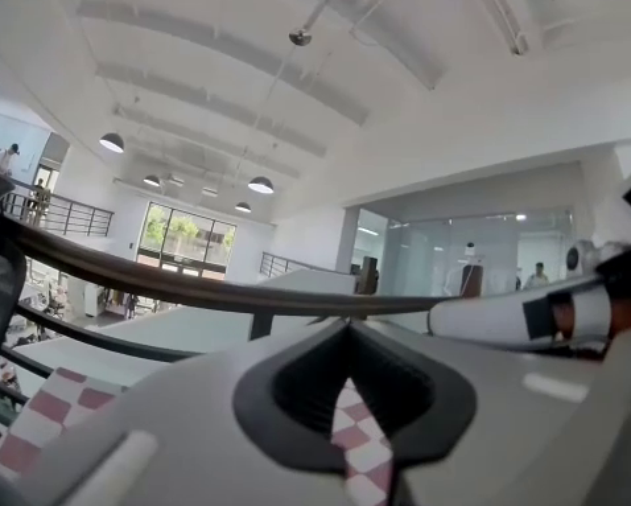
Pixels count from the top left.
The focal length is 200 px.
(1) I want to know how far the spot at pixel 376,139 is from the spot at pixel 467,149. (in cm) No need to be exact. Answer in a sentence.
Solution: A string stretched from the spot at pixel 376,139 to the spot at pixel 467,149 would measure 161 centimeters.
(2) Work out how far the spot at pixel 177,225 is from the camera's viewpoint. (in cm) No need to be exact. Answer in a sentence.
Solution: In this image, the depth of the spot at pixel 177,225 is roughly 511 centimeters.
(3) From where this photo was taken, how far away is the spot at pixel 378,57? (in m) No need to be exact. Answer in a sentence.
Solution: The depth of the spot at pixel 378,57 is 1.66 meters.
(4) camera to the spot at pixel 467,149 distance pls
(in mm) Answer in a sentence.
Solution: The z-distance from the camera to the spot at pixel 467,149 is 1439 millimeters.
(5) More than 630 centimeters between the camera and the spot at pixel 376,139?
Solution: No.
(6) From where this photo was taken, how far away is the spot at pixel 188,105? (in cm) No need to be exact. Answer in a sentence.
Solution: The distance from the camera to the spot at pixel 188,105 is 301 centimeters.
